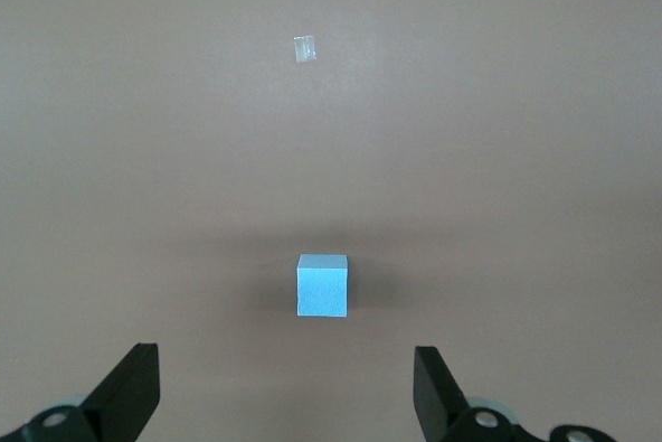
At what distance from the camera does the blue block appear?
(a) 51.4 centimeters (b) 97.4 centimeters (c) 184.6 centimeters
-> (a)
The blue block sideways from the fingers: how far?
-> Right: 1.5 centimeters.
